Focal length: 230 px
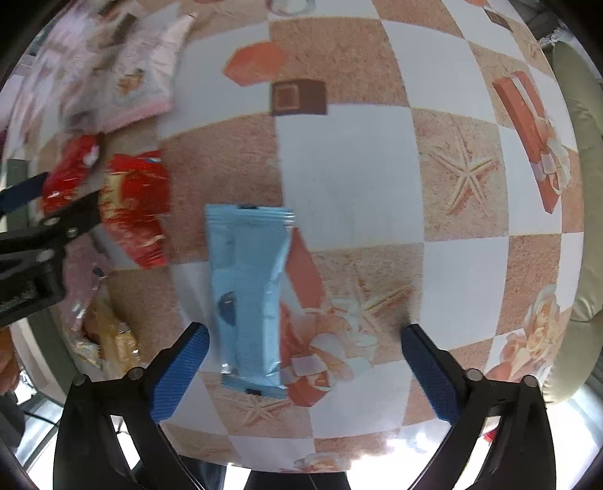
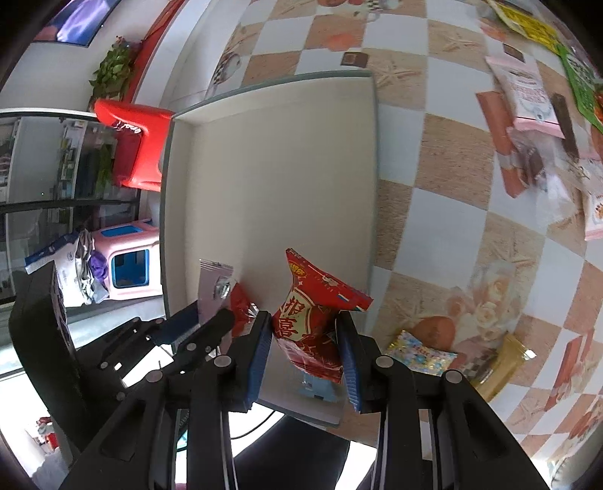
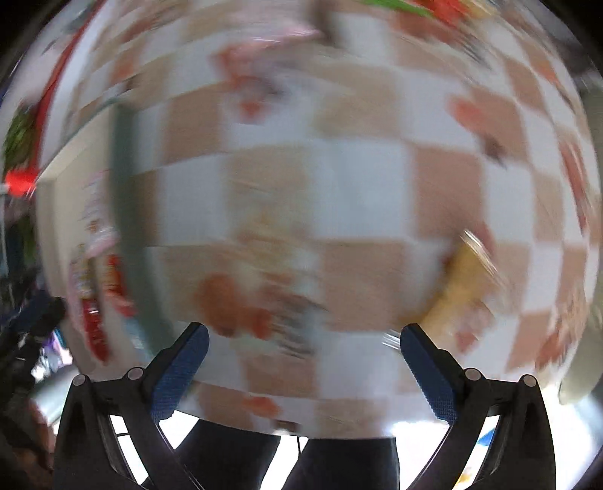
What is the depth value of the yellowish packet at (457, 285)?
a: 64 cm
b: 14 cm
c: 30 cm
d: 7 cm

b

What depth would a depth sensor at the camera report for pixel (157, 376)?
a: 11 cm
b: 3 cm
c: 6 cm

c

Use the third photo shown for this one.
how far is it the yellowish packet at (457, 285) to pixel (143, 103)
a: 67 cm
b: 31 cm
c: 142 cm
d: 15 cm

b

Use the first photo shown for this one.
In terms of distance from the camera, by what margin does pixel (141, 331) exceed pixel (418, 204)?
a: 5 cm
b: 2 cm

b

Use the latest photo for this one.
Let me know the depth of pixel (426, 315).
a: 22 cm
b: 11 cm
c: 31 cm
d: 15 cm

d

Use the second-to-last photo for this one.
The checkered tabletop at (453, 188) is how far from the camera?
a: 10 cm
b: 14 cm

b

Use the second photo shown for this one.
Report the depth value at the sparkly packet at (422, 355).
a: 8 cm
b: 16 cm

b

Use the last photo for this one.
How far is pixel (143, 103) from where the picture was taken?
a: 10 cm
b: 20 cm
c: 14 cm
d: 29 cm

c

